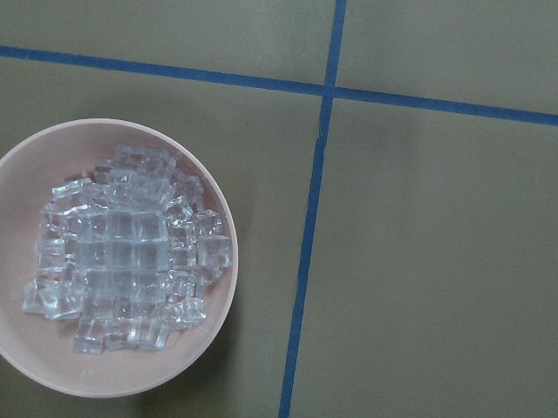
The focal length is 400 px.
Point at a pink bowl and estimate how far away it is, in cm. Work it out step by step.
Pixel: (61, 152)
Opposite edges: (119, 120), (119, 395)
Span in pixels = 395 - 120 = 275 px
True span ≈ 19.8 cm
Depth = focal length × true span / span in pixels = 400 × 19.8 / 275 = 28.8 cm
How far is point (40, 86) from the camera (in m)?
0.386
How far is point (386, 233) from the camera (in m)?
0.379
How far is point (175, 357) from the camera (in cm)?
31.6
